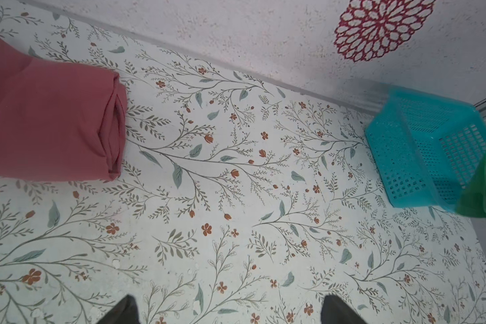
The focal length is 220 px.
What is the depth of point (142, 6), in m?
0.408
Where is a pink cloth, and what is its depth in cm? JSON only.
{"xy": [30, 116], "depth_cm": 28.8}
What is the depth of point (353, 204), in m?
0.463
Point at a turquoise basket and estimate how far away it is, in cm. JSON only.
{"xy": [426, 134], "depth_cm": 64.2}
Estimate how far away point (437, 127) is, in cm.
63.0
